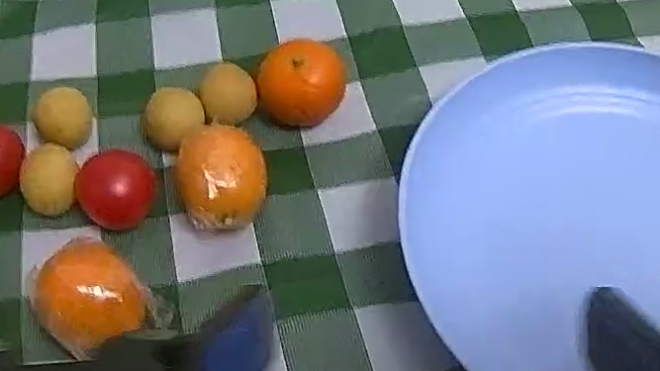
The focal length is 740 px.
In which direction, left or right, would the red fruit located at (116, 183) travel across the frame if it were brought toward the middle? -> right
One person says the small orange located at (220, 170) is left of the red fruit located at (116, 183) in the camera view; another says right. Which word did the correct person use: right or left? -> right
